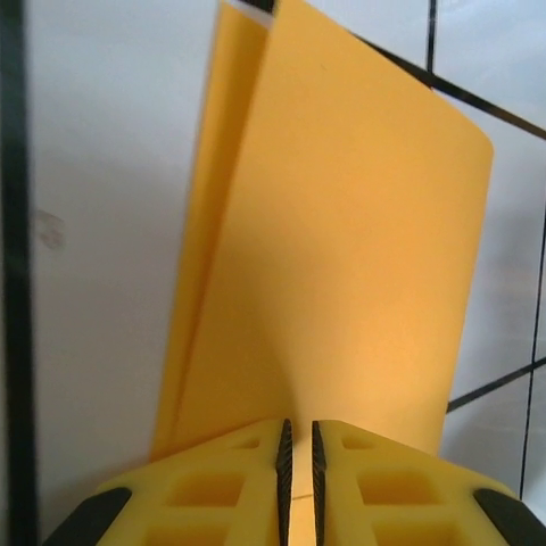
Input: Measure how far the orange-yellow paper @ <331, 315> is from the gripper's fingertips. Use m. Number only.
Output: 0.028
